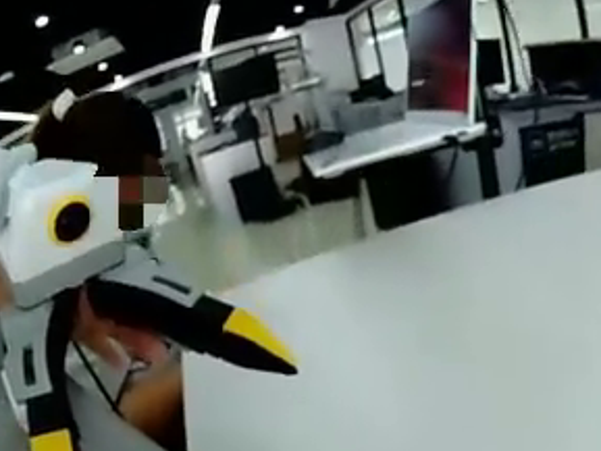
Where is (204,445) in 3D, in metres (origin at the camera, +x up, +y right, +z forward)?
(-0.155, -0.076, 0.289)

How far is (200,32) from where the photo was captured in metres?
4.77

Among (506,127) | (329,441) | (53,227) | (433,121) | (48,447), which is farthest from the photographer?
(506,127)

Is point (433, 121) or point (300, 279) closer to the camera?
point (300, 279)

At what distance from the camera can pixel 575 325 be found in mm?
289

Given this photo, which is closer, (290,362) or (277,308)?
(290,362)

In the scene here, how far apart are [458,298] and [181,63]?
5.21 metres

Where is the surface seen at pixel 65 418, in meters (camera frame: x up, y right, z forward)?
(-0.079, -0.112, 0.166)

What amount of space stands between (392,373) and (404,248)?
0.25 m

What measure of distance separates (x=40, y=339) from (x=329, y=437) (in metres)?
0.19

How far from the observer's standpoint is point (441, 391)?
10.71 inches

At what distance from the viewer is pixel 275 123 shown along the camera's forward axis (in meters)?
4.06

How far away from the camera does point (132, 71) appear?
190.53 inches

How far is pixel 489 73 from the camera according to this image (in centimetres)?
250.1

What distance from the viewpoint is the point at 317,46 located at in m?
4.99

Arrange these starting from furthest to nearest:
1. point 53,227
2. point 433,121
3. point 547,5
point 547,5 → point 433,121 → point 53,227

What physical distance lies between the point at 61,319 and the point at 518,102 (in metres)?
2.23

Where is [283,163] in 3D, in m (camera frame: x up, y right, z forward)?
(0.573, -0.163, 4.031)

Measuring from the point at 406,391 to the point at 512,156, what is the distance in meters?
1.88

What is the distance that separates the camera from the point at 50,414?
0.544 feet

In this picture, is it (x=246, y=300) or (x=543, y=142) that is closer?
(x=246, y=300)

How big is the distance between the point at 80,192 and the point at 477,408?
10.59 inches

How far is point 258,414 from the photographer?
30.7 centimetres
